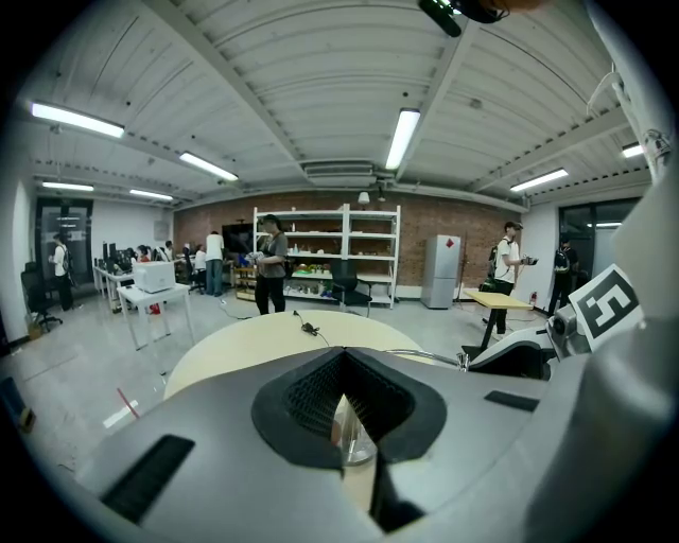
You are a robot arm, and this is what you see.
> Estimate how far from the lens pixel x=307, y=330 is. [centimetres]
75
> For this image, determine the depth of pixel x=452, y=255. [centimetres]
281
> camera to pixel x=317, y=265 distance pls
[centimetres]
335
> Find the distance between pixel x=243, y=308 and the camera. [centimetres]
268
